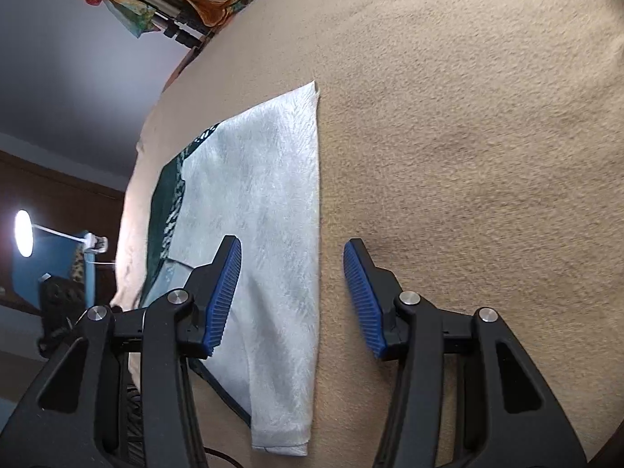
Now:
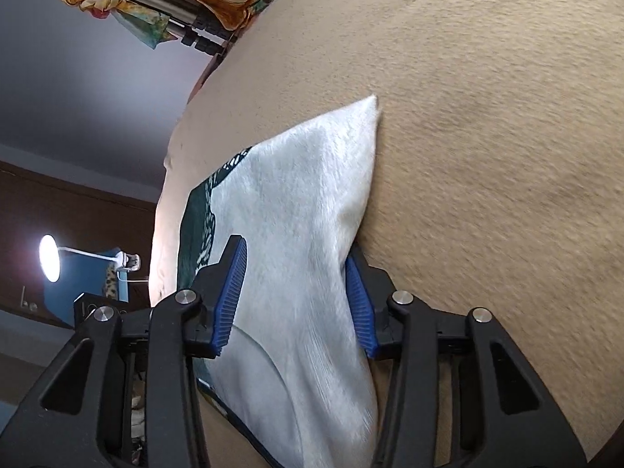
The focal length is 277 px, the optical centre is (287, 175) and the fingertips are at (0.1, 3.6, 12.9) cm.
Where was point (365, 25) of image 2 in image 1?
[317, 30]
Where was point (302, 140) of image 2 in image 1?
[258, 117]
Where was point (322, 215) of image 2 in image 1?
[278, 173]
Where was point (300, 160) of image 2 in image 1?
[256, 132]
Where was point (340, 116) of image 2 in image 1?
[288, 97]
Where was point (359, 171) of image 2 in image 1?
[304, 137]
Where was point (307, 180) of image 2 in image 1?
[262, 147]
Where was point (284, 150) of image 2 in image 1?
[245, 124]
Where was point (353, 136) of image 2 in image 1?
[298, 111]
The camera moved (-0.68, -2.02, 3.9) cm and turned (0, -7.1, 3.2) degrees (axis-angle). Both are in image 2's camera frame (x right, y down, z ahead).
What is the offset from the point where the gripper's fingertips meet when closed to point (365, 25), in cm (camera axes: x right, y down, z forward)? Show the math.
Same point in image 1: (317, 30)
Lens distortion: too large to triangulate
Depth by eye ~ 13.6 cm
Right of the camera ~ 4.5 cm
Down from the camera ~ -8.5 cm
From the fingertips = (right, down, depth) - fingertips = (4.5, -8.5, 13.6) - (0.1, 3.6, 12.9) = (4.4, -12.1, 0.7) cm
Is that point where the fingertips would close? no
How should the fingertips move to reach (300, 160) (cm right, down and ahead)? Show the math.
Same point in image 1: (256, 132)
Lens distortion: small
Corrected for the turn = (256, 132) rotated by (0, 7.1, -3.2) degrees = (288, 133)
Disparity in y = 133 - 160 = -27 px
Pixels from centre = 133 - 175 = -42 px
Depth = (focal length * move down - pixels from centre * move ahead) / disparity = (277 * (-2.02) - (-42) * 3.9) / (-27) = (-559.54 - (-163.8)) / (-27) = -395.74 / (-27) = 14.7 cm
Right of the camera = (x - centre x) * depth / focal length = (300 - 287) * 14.7 / 277 = 0.7 cm
Down from the camera = (y - centre y) * depth / focal length = (160 - 175) * 14.7 / 277 = -0.8 cm
From the fingertips = (right, down, depth) - fingertips = (0.7, -0.8, 14.7) - (0.1, 3.6, 12.9) = (0.6, -4.4, 1.8) cm
Is that point where the fingertips would close? no
